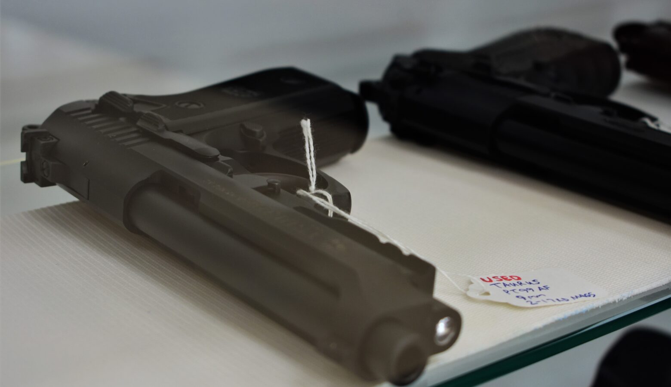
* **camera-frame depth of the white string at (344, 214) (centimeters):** 44.3
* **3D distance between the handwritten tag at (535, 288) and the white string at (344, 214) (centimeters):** 8.3
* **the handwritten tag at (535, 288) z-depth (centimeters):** 46.5
